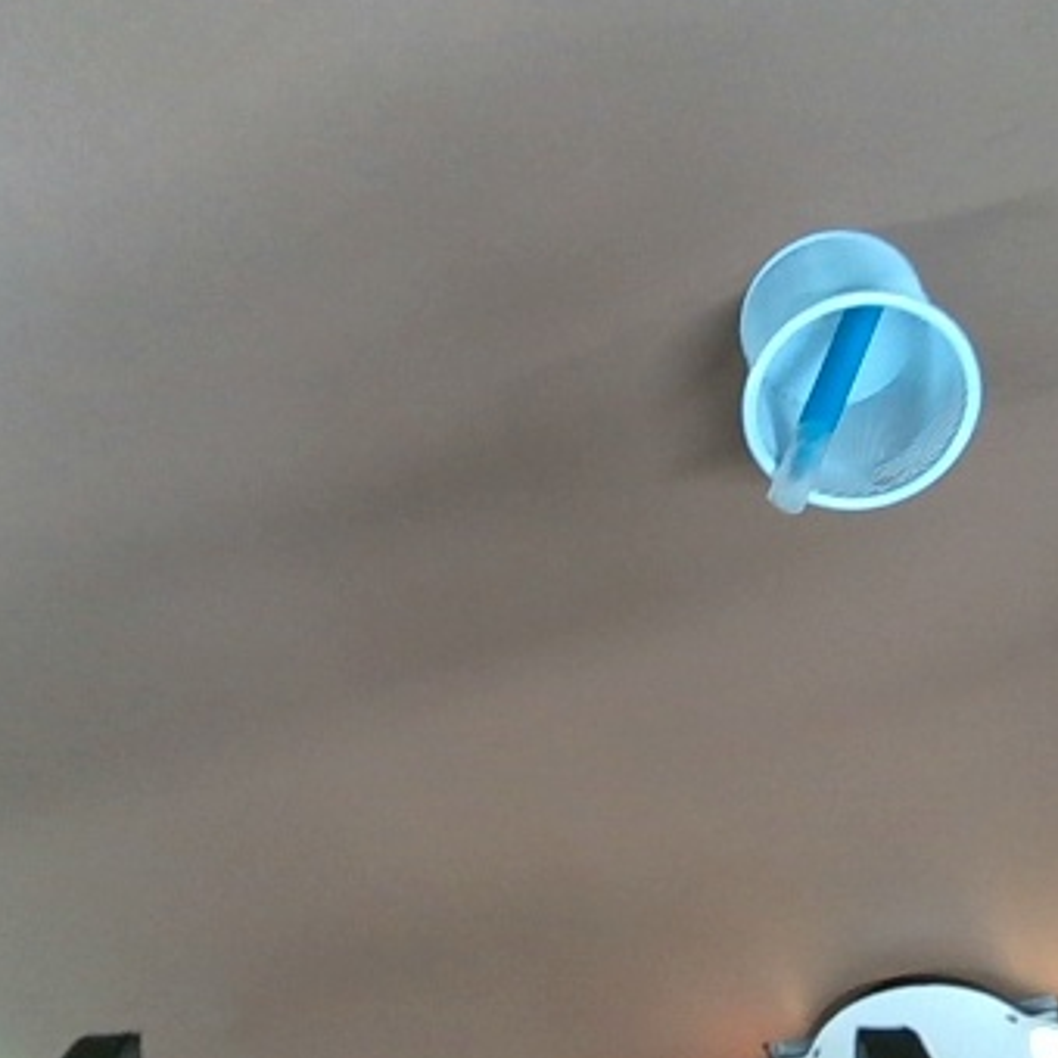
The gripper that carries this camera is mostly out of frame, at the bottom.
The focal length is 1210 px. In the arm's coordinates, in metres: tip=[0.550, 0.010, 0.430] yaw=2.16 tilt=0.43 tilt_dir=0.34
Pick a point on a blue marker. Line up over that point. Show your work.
Blue marker: pixel (838, 387)
Where the gripper would land: (653, 249)
Offset right in the image ≈ 0.079 m
Offset up in the image ≈ -0.038 m
Image right, in the arm's axes = (cos(yaw), sin(yaw)) = (cos(2.16), sin(2.16)) = (-0.556, 0.831)
Image up, in the arm's axes = (-sin(yaw), cos(yaw)) = (-0.831, -0.556)
Move = offset right · image right + offset up · image up = 0.079 · (-0.556, 0.831) + (-0.038) · (-0.831, -0.556) = (-0.012, 0.087) m
Goal = tip + move = (0.550, 0.010) + (-0.012, 0.087) = (0.538, 0.097) m
Distance to move = √((-0.012)² + 0.087²) = 0.088 m
Lined up already (within 0.02 m)? 0.088 ≥ 0.02, so no
